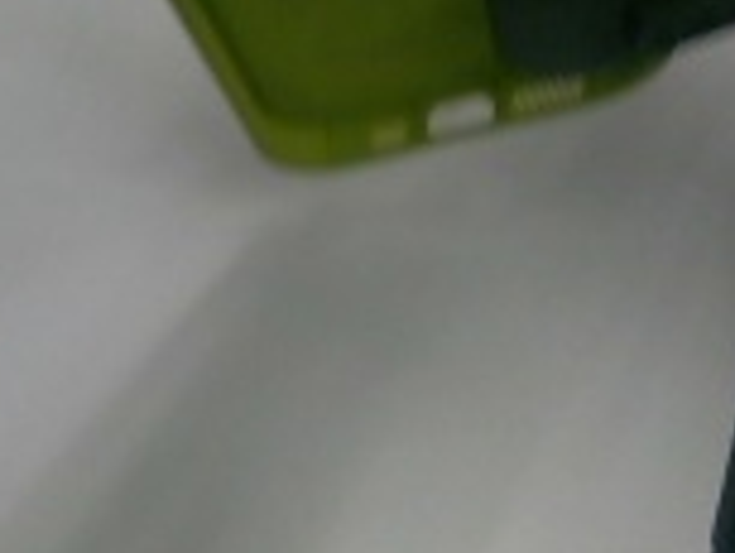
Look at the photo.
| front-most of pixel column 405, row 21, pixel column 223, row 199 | pixel column 405, row 21 |
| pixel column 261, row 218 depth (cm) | 23.6 |
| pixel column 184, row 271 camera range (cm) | 22.2 |
